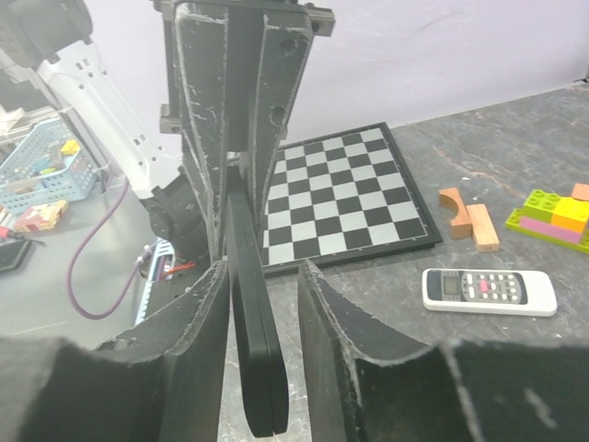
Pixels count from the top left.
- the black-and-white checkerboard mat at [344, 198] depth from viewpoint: 24.4 in
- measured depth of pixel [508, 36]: 29.4 in
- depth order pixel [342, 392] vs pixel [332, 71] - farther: pixel [332, 71]
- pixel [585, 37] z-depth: 29.9 in
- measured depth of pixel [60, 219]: 31.0 in
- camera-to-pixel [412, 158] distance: 27.1 in
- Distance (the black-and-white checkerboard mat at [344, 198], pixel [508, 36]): 17.8 in
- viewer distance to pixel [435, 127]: 29.1 in
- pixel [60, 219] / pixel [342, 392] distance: 34.2 in
